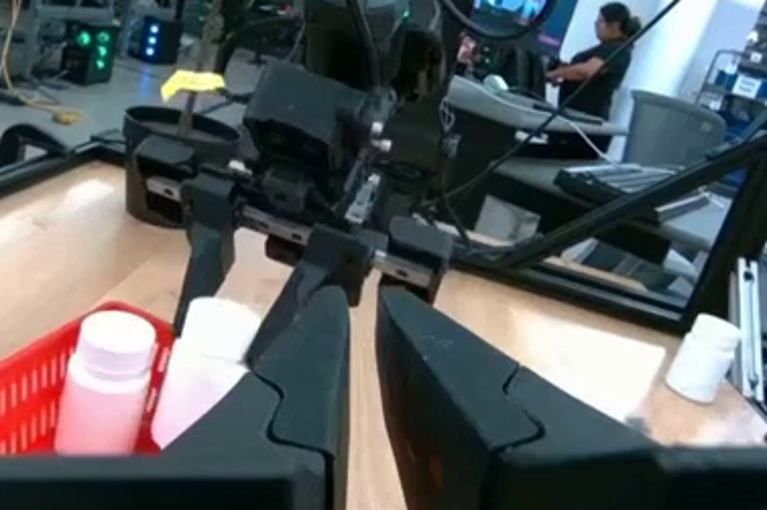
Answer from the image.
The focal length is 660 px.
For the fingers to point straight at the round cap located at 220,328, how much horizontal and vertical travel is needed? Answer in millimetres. You'd go 47 mm to the left and 113 mm down.
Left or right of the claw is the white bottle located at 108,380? I'd say left.
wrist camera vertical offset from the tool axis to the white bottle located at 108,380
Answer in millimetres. A correction of 132 mm down.
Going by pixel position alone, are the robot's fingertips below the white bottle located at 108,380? No.
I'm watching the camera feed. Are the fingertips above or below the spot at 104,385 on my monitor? The fingertips appear above the spot at 104,385 in the picture.
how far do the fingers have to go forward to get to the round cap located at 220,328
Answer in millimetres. Roughly 177 mm ahead of the tips.
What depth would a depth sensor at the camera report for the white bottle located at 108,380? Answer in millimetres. It's roughly 306 mm from the lens.
